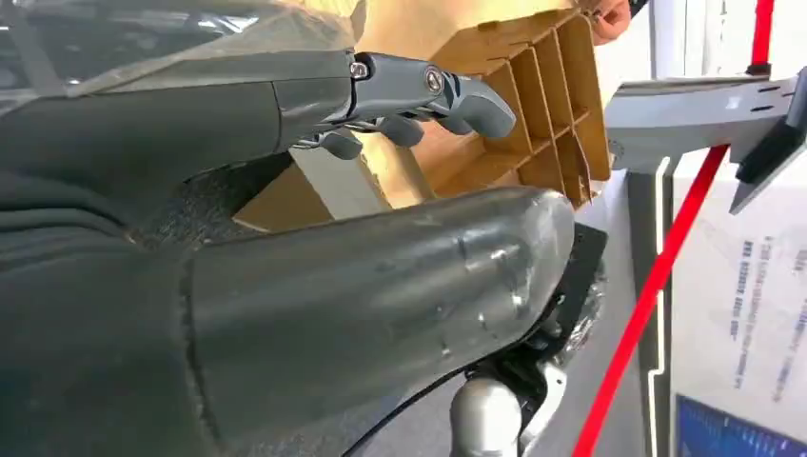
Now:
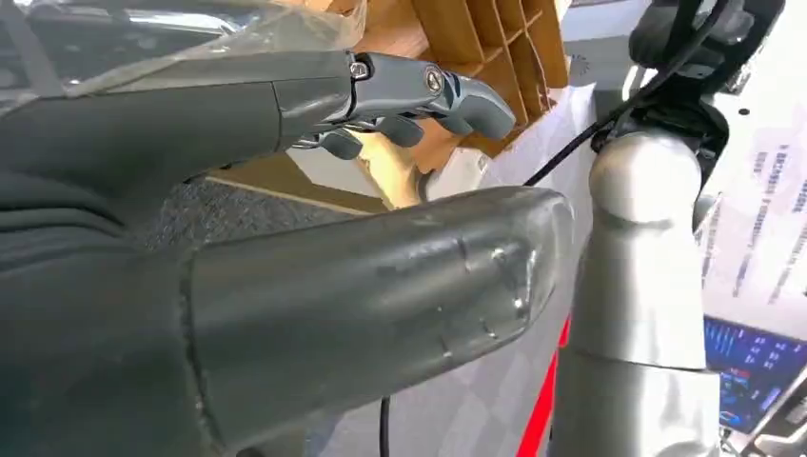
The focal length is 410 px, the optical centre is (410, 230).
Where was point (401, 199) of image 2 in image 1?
hidden
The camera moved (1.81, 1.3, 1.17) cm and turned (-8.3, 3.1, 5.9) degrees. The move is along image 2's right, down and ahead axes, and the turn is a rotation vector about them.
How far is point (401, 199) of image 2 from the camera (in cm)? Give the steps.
In image 1: hidden, so can't triangulate
Depth ≈ 44.3 cm
